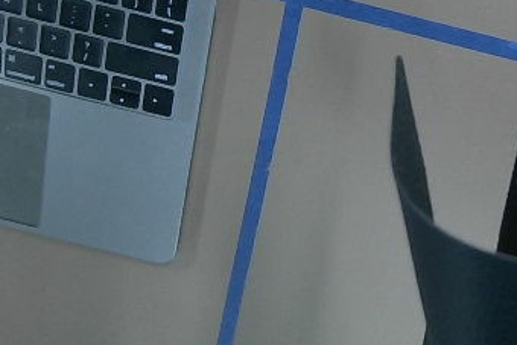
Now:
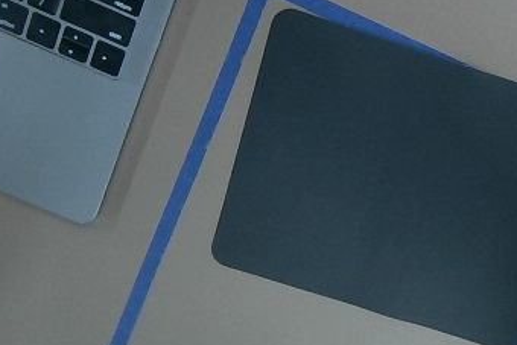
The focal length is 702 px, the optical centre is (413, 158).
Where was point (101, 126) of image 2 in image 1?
[164, 167]
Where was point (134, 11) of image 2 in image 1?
[175, 49]
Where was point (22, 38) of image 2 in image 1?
[73, 96]
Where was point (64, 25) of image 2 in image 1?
[111, 75]
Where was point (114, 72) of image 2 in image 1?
[167, 112]
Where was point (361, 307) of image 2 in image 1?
hidden
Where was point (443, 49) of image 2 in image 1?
[485, 30]
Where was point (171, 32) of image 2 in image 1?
[213, 63]
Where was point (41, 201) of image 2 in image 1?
[121, 248]
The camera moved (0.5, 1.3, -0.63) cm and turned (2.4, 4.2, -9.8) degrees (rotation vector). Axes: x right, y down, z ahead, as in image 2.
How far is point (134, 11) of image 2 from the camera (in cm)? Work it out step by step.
In image 1: (175, 49)
Lens distortion: small
With the camera's turn undone = (175, 49) rotated by (-2.4, -4.2, 9.8) degrees = (138, 32)
Shift in y = 32 - 11 = 21 px
Pixels from centre = 32 - 158 = -126 px
Depth = (focal length * move down - pixels from centre * move ahead) / shift = (702 * 1.3 - (-126) * (-0.63)) / 21 = (912.6 - 79.38) / 21 = 833.22 / 21 = 39.7 cm
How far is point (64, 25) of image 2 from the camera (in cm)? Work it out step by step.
In image 1: (111, 75)
Lens distortion: small
With the camera's turn undone = (111, 75) rotated by (-2.4, -4.2, 9.8) degrees = (67, 46)
Shift in y = 46 - 25 = 21 px
Pixels from centre = 46 - 158 = -112 px
Depth = (focal length * move down - pixels from centre * move ahead) / shift = (702 * 1.3 - (-112) * (-0.63)) / 21 = (912.6 - 70.56) / 21 = 842.04 / 21 = 40.1 cm
